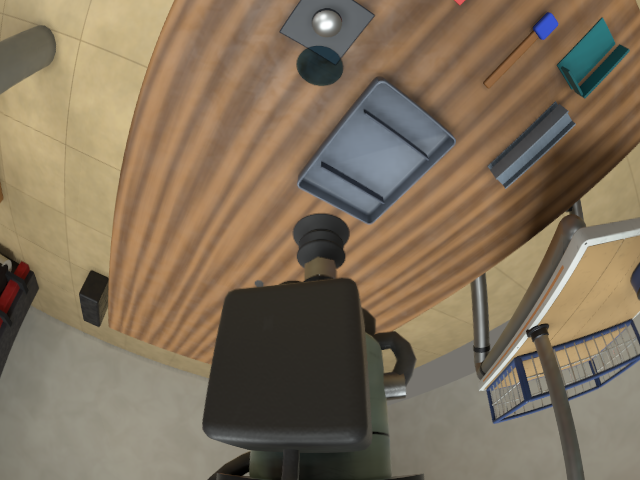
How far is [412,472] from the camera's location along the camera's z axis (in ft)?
11.38

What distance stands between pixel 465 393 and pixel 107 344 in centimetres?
466.3

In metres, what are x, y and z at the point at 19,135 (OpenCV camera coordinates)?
(-1.734, -0.603, 1.107)

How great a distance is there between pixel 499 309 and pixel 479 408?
73.08 inches

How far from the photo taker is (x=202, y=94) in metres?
0.41

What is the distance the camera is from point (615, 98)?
348 millimetres

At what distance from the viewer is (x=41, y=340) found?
2492 mm

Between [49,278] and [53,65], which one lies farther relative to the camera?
[49,278]

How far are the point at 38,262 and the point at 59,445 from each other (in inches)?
80.96

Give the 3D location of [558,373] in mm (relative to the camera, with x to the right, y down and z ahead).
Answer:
(436, 244, 410)

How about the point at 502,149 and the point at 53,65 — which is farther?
the point at 53,65

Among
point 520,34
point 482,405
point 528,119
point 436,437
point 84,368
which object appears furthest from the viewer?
point 436,437

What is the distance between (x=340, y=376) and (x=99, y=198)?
194.0cm

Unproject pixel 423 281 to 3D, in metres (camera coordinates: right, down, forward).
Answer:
(0.257, 0.103, 0.735)

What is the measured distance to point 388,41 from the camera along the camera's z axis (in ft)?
1.16

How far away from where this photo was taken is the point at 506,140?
44.9 centimetres

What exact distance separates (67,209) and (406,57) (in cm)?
210.1

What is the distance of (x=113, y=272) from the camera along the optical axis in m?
0.73

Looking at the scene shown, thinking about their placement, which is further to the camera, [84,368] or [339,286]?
[84,368]

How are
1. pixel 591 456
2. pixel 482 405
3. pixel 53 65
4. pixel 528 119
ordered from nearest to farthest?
pixel 528 119
pixel 53 65
pixel 591 456
pixel 482 405

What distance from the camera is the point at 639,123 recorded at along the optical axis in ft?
1.21

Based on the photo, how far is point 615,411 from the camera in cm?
171.7

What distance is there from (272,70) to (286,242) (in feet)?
1.15
